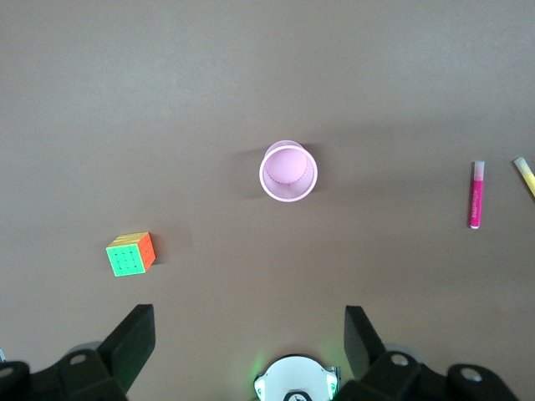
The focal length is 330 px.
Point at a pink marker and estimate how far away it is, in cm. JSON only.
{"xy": [478, 164], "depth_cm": 59.4}
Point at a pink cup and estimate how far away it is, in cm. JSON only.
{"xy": [288, 169], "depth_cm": 59.0}
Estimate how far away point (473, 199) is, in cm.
61.2
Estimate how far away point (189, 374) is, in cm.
74.6
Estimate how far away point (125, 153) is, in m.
0.595
